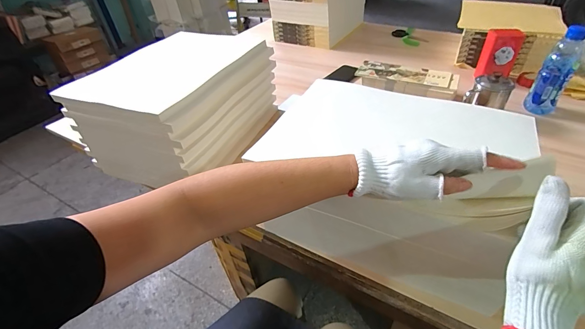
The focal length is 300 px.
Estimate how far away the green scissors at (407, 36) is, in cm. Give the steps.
Opposite edges: (392, 30), (419, 45)
Real span across the line of sight ≈ 12.7 cm
Apparent span = √((419 - 392)² + (45 - 30)²) = 31 px
Distance from the camera = focal length × real span / apparent span = 300 × 12.7 / 31 = 122.9 cm
